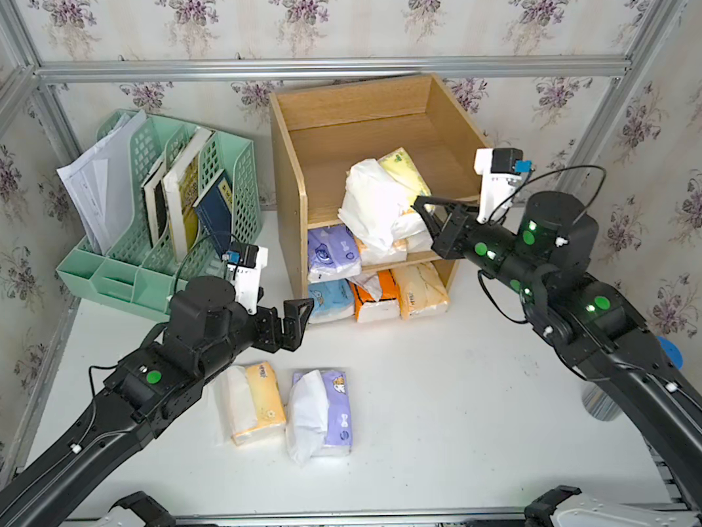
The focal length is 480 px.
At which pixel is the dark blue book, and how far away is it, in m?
(215, 207), 1.030 m
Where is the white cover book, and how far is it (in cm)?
(155, 188), 97.4 cm
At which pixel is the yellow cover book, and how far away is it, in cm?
(181, 182), 91.8 cm
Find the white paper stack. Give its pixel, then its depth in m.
(101, 183), 0.931 m
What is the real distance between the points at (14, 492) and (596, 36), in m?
1.164
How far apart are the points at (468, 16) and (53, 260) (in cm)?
97.4
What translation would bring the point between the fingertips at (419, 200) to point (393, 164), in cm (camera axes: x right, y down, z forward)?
-3.1, -5.6, 3.2
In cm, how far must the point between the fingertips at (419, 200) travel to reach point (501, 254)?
14.5
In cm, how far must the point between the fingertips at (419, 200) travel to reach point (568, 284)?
22.6
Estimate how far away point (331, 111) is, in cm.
90.5
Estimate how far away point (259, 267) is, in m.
0.632
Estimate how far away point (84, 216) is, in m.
0.940
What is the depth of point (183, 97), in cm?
103.9
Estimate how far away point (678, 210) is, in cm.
88.4
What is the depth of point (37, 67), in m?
0.939
